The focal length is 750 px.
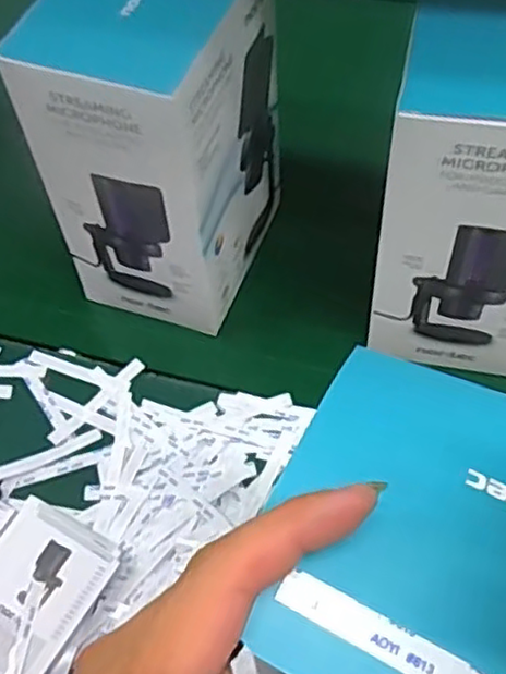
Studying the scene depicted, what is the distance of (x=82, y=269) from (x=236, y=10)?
23.6cm

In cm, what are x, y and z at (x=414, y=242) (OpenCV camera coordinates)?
(9.9, -5.8, 46.0)

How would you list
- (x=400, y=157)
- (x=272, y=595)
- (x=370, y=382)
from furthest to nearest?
(x=400, y=157) → (x=370, y=382) → (x=272, y=595)

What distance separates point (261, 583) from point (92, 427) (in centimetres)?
37.8

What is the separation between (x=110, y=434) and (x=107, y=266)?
128 millimetres

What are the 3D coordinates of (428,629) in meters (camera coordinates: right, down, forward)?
(0.048, 0.081, 0.205)

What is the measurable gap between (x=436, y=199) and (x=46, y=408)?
1.041 feet

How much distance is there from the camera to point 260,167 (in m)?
0.575

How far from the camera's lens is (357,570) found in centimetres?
21.2

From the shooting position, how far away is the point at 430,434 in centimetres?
24.7

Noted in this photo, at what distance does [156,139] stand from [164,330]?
0.863 ft

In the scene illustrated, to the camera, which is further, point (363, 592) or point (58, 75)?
point (58, 75)

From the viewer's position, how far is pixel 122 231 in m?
0.517

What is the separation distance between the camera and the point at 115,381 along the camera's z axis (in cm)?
56.4

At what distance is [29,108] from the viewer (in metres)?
0.453

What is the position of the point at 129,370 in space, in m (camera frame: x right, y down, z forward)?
(-0.095, 0.026, 0.570)

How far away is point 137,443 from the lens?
1.752ft

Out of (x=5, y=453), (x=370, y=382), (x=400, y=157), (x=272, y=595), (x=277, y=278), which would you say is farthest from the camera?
(x=277, y=278)

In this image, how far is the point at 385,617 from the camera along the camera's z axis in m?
0.205

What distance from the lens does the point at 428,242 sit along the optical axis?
0.457 meters

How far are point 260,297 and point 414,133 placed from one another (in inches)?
12.19

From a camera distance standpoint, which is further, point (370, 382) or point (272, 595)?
point (370, 382)

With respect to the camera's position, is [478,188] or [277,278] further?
[277,278]
